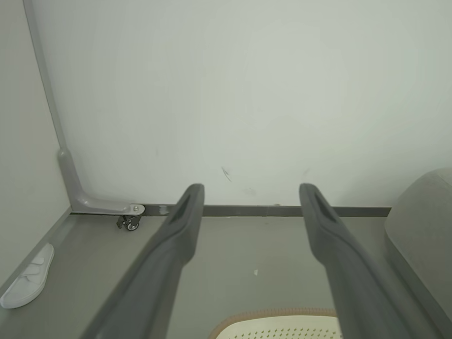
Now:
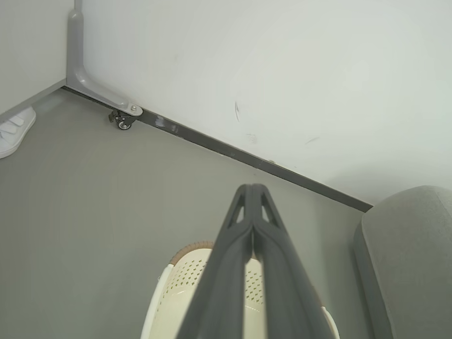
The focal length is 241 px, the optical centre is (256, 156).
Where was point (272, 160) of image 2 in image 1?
[278, 203]
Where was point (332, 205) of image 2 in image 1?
[356, 222]
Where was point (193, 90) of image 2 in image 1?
[182, 171]
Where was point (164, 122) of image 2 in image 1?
[168, 208]
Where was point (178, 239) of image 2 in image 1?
[212, 320]
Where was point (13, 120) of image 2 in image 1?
[34, 261]
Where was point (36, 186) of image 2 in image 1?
[68, 316]
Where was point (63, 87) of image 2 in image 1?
[71, 214]
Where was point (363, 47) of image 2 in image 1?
[309, 76]
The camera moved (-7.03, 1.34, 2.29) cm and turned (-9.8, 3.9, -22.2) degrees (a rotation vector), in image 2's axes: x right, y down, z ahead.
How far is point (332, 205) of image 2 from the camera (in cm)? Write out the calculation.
Match in image 1: (356, 222)
Lens distortion: small
With the camera's turn undone = (356, 222) rotated by (9.8, -3.9, 22.2) degrees = (311, 207)
Disparity in x = 311 - 332 = -21 px
Pixels from centre = 311 - 256 = 55 px
Depth = (focal length * move right - pixels from centre * move ahead) / disparity = (241 * (-7.03) - 55 * 2.29) / (-21) = (-1694.23 - 125.95) / (-21) = -1820.18 / (-21) = 86.7 cm
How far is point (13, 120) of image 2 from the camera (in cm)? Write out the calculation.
Match in image 1: (34, 261)
Lens distortion: too large to triangulate
Depth by eye ~ 47.3 cm
